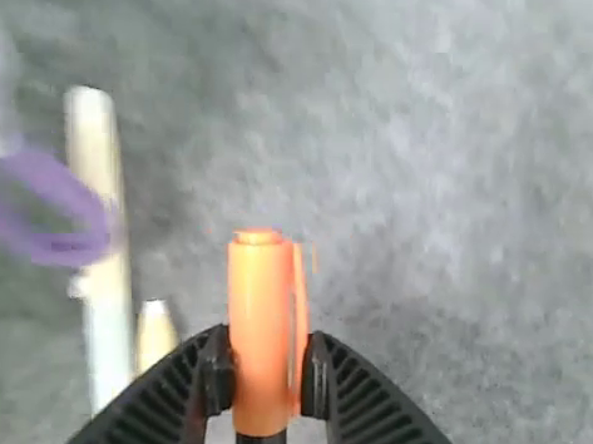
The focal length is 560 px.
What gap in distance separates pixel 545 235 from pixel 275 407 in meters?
0.137

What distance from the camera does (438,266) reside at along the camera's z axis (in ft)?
0.666

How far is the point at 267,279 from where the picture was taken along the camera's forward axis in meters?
0.121

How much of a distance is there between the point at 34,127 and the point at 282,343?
0.129 m

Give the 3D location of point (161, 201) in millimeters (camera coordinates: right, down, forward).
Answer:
(-47, -7, 197)

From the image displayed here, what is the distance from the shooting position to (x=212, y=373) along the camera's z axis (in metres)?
0.113

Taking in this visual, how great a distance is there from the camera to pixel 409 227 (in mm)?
205

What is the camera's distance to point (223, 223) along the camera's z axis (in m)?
0.198

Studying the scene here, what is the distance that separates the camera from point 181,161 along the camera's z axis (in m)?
0.201

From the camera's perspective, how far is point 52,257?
189 mm

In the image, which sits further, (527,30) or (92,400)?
(527,30)

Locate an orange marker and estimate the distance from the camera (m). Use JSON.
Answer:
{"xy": [262, 304], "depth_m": 0.121}

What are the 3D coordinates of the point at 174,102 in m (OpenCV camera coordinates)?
(-0.043, -0.042, 0.205)

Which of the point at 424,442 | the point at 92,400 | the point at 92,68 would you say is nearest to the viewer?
the point at 424,442

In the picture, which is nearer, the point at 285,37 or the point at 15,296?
the point at 15,296

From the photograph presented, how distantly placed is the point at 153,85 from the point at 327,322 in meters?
0.104

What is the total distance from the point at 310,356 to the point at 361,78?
12.6cm

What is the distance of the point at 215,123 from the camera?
20.5cm
